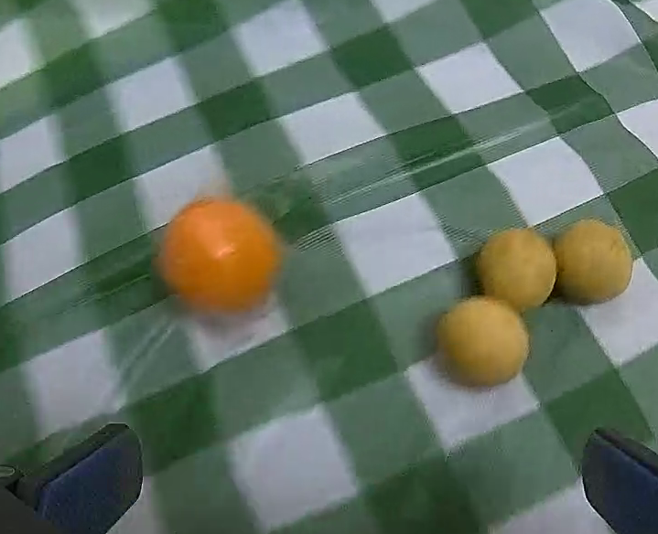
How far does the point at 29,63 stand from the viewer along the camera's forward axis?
0.928 ft

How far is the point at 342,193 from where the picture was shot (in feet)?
0.779

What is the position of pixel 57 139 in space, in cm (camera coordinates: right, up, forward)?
(-11.6, 5.4, 27.0)

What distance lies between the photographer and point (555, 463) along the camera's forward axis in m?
0.185

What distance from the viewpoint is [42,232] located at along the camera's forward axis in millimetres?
246

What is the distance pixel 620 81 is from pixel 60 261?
229mm

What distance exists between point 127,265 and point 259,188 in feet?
0.179

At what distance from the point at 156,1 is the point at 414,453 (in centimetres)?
21.9

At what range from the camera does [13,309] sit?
0.759 ft

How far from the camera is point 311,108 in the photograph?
260mm

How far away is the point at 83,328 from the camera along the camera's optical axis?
22.4cm

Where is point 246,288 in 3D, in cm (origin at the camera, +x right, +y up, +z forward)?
(-2.5, -0.7, 20.7)

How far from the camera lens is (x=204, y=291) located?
20.5 centimetres

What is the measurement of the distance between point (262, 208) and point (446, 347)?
0.084 metres

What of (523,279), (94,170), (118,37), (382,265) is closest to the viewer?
(523,279)

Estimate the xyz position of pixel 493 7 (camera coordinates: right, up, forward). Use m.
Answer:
(0.069, 0.111, 0.268)

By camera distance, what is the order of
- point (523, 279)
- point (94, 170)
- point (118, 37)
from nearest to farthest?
point (523, 279), point (94, 170), point (118, 37)

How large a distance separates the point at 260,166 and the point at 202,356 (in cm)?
7.5

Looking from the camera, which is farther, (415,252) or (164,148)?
(164,148)

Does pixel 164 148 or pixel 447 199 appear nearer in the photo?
pixel 447 199

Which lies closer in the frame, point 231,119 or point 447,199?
point 447,199

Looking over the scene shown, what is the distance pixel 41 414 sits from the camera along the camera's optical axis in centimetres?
21.0

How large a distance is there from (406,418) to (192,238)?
84 millimetres
